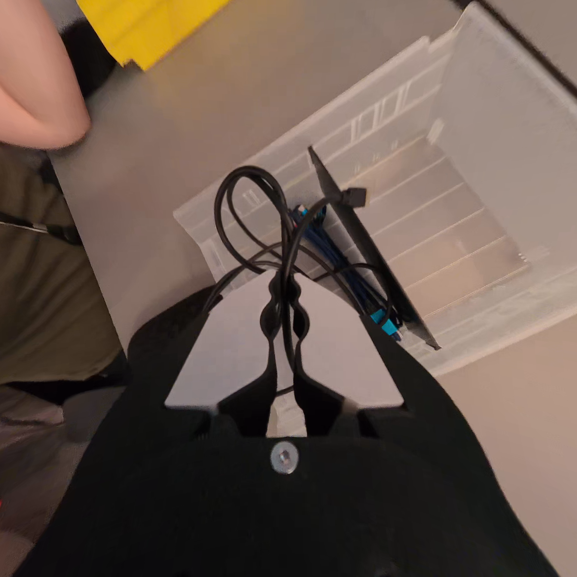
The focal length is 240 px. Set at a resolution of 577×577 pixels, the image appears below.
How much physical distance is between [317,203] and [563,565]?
0.37m

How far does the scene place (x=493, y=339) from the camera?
0.16m

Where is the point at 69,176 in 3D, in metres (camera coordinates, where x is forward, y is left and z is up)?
(0.394, 0.355, 0.182)

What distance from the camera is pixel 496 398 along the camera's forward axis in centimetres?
23.1

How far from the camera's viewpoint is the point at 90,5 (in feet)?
0.95

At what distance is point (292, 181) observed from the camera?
0.25 meters

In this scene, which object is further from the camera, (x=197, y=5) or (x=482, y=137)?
(x=197, y=5)

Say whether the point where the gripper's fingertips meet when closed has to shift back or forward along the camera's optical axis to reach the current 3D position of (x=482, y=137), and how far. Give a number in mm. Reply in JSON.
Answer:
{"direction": "forward", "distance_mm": 71}

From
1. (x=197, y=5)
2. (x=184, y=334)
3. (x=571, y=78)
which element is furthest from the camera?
(x=197, y=5)

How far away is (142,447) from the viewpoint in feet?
0.18

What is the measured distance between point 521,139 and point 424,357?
0.611 ft

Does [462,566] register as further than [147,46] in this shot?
No

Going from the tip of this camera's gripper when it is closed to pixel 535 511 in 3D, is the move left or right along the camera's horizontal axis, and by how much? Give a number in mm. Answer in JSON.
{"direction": "right", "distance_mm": 222}

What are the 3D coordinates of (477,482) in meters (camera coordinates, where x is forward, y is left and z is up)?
(0.050, -0.039, -0.040)

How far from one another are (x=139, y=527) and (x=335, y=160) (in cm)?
27.7

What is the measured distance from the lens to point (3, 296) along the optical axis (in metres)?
0.31

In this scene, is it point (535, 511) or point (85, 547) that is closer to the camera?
point (85, 547)

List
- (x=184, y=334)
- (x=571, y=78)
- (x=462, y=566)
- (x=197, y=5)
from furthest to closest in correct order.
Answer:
(x=197, y=5) → (x=571, y=78) → (x=184, y=334) → (x=462, y=566)

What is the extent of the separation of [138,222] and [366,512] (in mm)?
410

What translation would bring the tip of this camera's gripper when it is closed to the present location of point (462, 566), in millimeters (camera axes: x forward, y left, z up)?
(-108, -28, -50)

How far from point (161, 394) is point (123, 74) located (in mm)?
539

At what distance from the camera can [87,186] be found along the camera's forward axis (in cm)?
38.3

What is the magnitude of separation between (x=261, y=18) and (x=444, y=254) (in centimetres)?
40.1

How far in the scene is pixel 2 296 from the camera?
306 millimetres

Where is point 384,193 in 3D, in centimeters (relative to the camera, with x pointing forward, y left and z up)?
(27.3, -10.8, 10.7)

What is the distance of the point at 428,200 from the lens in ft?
0.86

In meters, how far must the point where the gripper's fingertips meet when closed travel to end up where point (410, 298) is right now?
0.17
